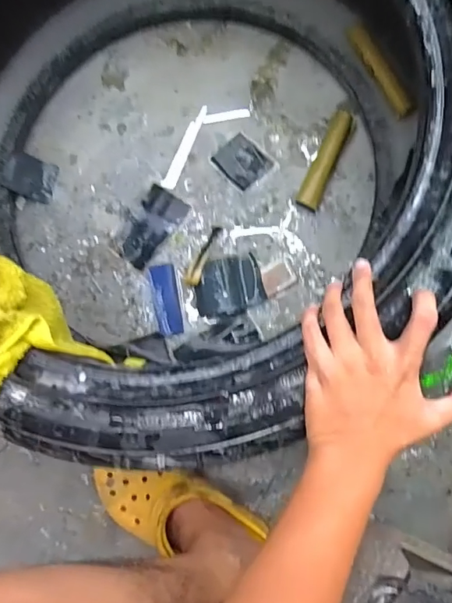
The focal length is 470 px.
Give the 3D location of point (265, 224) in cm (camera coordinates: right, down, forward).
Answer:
(5.5, -10.7, 65.8)

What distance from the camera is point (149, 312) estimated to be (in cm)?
65.3

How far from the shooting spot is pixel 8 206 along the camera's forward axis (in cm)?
67.4

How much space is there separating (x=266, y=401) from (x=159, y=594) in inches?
6.70

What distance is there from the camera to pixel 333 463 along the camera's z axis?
337mm

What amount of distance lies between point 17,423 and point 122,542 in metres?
0.312

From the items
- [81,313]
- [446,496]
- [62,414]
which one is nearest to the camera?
[62,414]

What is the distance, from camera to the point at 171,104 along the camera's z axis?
69.7cm

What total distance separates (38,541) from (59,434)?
1.094ft

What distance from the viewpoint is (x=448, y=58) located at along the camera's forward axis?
0.409 m

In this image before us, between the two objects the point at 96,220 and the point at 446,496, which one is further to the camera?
the point at 96,220

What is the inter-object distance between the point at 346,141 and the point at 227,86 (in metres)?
0.194

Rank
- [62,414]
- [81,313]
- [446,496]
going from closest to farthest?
[62,414], [446,496], [81,313]

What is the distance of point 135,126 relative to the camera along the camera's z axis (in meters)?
0.695

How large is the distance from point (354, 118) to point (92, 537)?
0.678 m

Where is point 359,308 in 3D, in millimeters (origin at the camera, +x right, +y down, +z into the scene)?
(103, 6, 362)

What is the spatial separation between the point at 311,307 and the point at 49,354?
23.7cm

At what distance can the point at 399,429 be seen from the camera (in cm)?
35.3

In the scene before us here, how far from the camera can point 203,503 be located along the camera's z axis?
545 millimetres

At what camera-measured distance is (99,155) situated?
69.7cm

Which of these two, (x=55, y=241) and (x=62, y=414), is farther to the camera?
(x=55, y=241)

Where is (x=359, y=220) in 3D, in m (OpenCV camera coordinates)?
(0.184, -0.111, 0.648)

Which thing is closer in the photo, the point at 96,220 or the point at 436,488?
the point at 436,488
